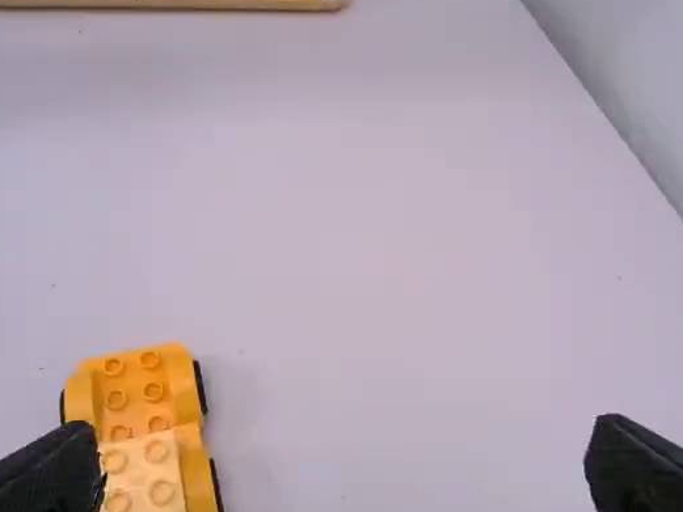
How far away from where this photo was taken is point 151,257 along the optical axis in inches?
11.79

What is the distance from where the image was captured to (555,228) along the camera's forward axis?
1.201 feet

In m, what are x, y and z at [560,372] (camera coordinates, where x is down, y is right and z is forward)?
(0.069, 0.129, 0.301)

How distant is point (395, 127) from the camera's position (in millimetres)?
397

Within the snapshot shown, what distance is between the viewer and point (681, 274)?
362 millimetres

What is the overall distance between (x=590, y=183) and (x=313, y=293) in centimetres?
24.4

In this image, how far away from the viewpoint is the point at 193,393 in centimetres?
23.2

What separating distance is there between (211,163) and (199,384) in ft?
0.525

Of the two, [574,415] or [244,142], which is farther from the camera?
[244,142]

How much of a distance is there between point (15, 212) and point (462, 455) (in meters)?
0.288

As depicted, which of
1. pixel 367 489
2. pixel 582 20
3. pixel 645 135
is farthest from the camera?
pixel 582 20

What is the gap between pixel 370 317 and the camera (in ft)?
0.986

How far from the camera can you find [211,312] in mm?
286

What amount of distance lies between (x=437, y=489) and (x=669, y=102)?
14.59 inches

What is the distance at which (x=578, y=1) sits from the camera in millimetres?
502

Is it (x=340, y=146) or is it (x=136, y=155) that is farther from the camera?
(x=340, y=146)

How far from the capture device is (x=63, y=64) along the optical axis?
1.236ft

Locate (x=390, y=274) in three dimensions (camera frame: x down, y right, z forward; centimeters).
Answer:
(1.1, 3.0, 32.0)

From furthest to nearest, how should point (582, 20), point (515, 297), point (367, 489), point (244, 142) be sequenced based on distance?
point (582, 20) > point (244, 142) > point (515, 297) > point (367, 489)

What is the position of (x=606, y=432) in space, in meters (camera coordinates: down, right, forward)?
(0.031, 0.046, 0.088)

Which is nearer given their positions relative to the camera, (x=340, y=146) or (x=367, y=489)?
(x=367, y=489)

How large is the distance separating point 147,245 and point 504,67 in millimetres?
352

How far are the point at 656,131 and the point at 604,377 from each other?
248 millimetres
